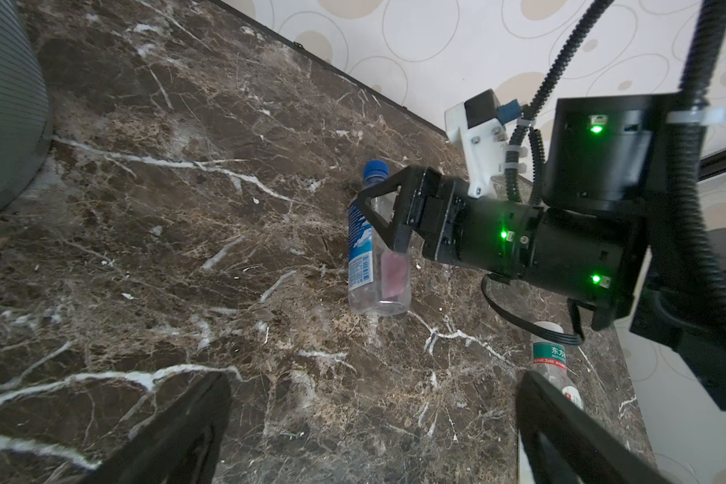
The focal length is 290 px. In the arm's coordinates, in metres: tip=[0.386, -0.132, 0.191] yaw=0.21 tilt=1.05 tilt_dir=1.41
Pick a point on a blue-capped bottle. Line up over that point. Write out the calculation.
Blue-capped bottle: pixel (379, 267)
Where the gripper would land: (246, 388)
Error right in the picture ≈ 0.092 m
Error up in the picture ≈ 0.097 m
Picture right, in the arm's axes = (cos(yaw), sin(yaw)) = (cos(0.21), sin(0.21)) = (0.978, 0.208)
Picture up, in the arm's axes = (-sin(yaw), cos(yaw)) = (-0.208, 0.978)
Move = error right × picture right + error up × picture up = 0.092 × (0.978, 0.208) + 0.097 × (-0.208, 0.978) = (0.070, 0.114) m
Target = tip + move = (0.386, -0.132) + (0.070, 0.114) = (0.456, -0.018) m
Distance to move = √(0.070² + 0.114²) = 0.134 m
Lined up before the move (within 0.02 m)? 0.134 ≥ 0.02, so no
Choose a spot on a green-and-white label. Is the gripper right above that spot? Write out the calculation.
Green-and-white label: pixel (549, 353)
Where the gripper would land: (246, 388)
Error right in the picture ≈ 0.367 m
Error up in the picture ≈ 0.036 m
Picture right, in the arm's axes = (cos(yaw), sin(yaw)) = (cos(0.21), sin(0.21)) = (0.978, 0.208)
Picture up, in the arm's axes = (-sin(yaw), cos(yaw)) = (-0.208, 0.978)
Move = error right × picture right + error up × picture up = 0.367 × (0.978, 0.208) + 0.036 × (-0.208, 0.978) = (0.351, 0.112) m
Target = tip + move = (0.386, -0.132) + (0.351, 0.112) = (0.737, -0.020) m
Distance to move = √(0.351² + 0.112²) = 0.368 m
Lined up (within 0.02 m)? 0.368 ≥ 0.02, so no
